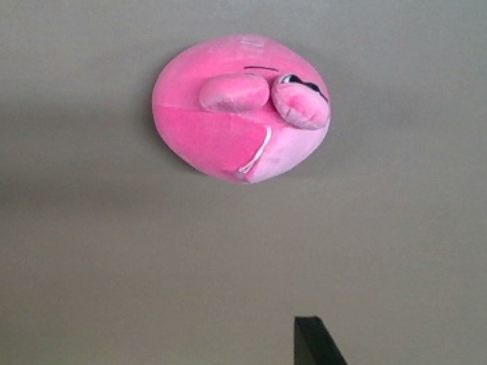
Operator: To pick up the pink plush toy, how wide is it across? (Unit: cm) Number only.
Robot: 16.3
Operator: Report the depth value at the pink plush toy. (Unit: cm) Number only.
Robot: 43.8
